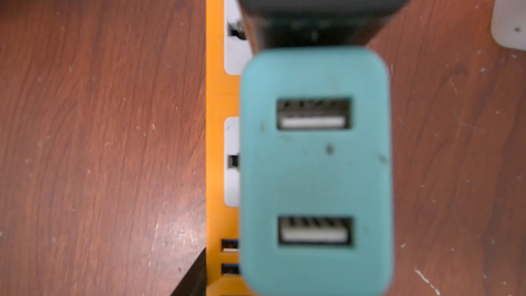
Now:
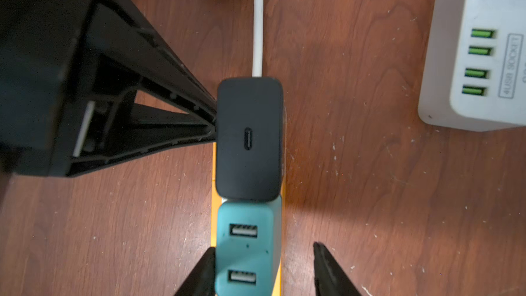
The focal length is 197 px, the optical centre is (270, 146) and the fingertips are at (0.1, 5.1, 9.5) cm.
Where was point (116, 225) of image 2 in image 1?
[38, 212]
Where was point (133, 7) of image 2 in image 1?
out of view
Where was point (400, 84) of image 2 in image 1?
out of view
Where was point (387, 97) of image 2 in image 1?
[452, 9]
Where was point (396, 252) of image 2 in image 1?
[459, 221]
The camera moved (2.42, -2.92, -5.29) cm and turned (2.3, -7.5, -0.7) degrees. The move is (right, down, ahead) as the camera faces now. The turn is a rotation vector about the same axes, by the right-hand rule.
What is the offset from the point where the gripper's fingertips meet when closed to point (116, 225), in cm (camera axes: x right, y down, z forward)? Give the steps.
In image 1: (38, 212)
Lens distortion: small
With the camera's turn undone = (38, 212) rotated by (-2.3, 7.5, 0.7) degrees = (89, 209)
Shift in x = 89 - 116 = -27 px
Pixels from centre = 89 - 270 = -181 px
Depth = (focal length * move right - pixels from centre * move ahead) / shift = (197 * 2.42 - (-181) * (-5.29)) / (-27) = (476.74 - 957.49) / (-27) = -480.75 / (-27) = 17.8 cm
Right of the camera ~ -14.0 cm
Down from the camera ~ 6.7 cm
Offset = (right, down, depth) - fingertips = (-14.0, 6.7, 17.8) - (0.1, 5.1, 9.5) = (-14.1, 1.6, 8.3) cm
Between the fingers? no
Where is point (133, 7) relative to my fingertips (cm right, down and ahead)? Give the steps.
In image 1: out of view, so can't triangulate
Depth ~ 8.0 cm
Right of the camera ~ -5.6 cm
Down from the camera ~ -5.3 cm
Offset = (right, down, depth) - fingertips = (-5.6, -5.3, 8.0) - (0.1, 5.1, 9.5) = (-5.7, -10.4, -1.5) cm
Between the fingers? no
